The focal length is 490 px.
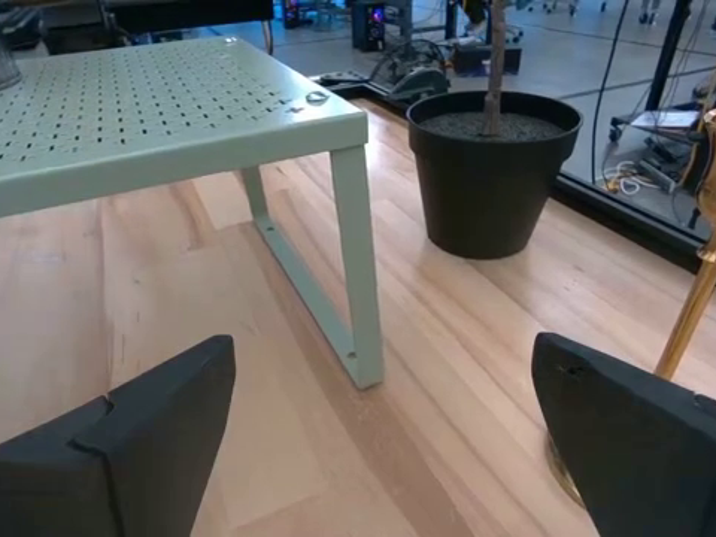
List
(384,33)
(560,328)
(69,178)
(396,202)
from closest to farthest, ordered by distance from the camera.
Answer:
(69,178) → (560,328) → (396,202) → (384,33)

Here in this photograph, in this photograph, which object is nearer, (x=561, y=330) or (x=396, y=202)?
(x=561, y=330)

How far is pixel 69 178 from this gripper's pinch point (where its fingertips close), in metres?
0.12

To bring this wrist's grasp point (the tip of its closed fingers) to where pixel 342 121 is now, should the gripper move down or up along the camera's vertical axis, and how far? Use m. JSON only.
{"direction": "up", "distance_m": 0.074}

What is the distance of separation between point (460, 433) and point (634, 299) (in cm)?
16.7

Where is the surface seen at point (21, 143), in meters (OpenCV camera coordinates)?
(-0.121, -0.045, 0.169)

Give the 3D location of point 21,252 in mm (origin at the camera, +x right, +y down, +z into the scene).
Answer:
(-290, -14, 403)

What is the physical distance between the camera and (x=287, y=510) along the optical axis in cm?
20.9

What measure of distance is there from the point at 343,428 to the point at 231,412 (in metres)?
0.06

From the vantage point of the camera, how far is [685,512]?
68 mm

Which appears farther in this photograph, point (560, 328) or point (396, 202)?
point (396, 202)

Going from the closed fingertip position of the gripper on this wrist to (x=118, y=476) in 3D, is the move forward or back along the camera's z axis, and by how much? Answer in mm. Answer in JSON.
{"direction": "back", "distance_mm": 50}

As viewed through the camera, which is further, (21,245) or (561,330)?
(21,245)

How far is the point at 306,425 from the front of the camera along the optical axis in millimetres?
247

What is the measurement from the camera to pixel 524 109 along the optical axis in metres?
0.38

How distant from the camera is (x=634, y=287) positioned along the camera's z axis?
0.33 meters

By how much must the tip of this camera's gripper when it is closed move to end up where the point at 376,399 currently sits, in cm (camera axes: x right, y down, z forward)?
(0.3, 5.1, 15.1)

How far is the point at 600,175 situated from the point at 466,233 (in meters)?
2.65

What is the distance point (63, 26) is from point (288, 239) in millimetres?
405

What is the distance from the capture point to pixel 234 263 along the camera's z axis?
14.88 inches

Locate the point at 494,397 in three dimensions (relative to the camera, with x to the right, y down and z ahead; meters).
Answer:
(0.072, 0.068, 0.258)

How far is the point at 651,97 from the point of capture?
3.06 metres

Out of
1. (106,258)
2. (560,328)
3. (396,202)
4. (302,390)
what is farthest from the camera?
(396,202)

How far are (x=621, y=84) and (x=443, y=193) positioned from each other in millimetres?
4070

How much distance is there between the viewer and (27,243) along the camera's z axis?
415 millimetres

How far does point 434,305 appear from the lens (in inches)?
12.75

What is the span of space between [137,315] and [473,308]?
0.23m
